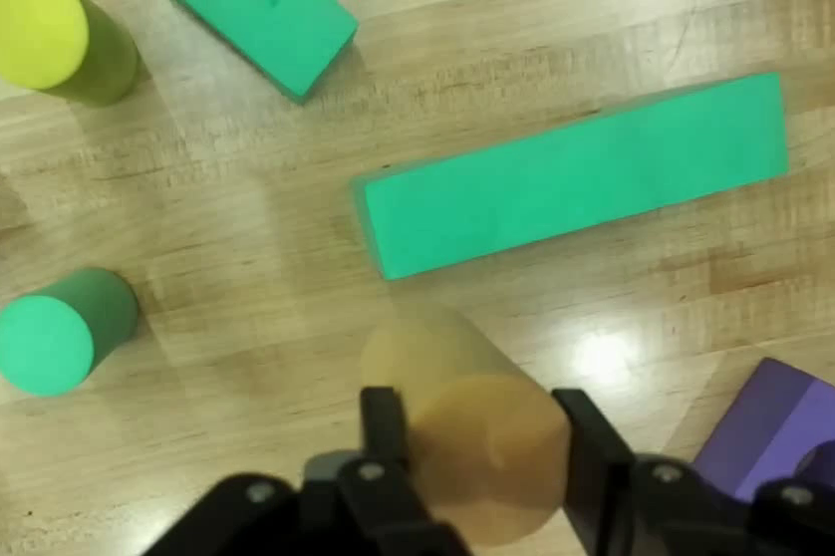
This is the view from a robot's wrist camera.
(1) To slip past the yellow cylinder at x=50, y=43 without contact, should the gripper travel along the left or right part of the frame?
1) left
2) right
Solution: 2) right
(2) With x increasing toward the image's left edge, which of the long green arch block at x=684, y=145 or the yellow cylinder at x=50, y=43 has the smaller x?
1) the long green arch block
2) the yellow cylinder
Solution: 1) the long green arch block
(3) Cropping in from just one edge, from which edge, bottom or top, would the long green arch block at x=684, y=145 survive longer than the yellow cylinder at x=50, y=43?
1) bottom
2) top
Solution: 2) top
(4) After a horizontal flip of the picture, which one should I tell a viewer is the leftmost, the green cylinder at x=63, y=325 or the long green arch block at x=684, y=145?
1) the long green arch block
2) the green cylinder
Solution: 1) the long green arch block
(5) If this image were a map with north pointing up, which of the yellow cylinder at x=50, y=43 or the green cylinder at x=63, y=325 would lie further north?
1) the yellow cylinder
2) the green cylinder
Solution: 1) the yellow cylinder
